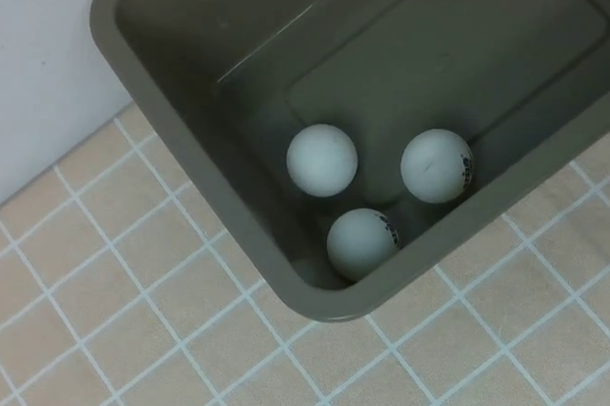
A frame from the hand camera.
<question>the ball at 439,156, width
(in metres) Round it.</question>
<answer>0.04 m</answer>
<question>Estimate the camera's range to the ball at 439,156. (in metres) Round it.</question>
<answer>0.44 m</answer>
